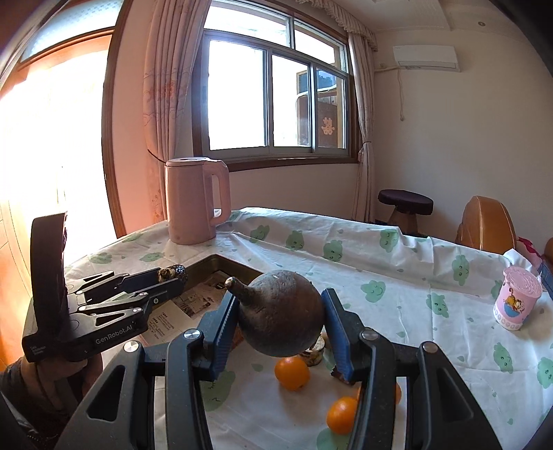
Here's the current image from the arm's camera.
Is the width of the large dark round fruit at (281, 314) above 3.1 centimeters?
Yes.
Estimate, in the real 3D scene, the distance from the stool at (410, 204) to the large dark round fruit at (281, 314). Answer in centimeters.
Best guess: 203.5 centimeters.
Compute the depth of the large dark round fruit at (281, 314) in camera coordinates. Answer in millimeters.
Looks like 91 millimeters.
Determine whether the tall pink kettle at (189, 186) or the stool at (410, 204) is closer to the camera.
It looks like the tall pink kettle is nearer.
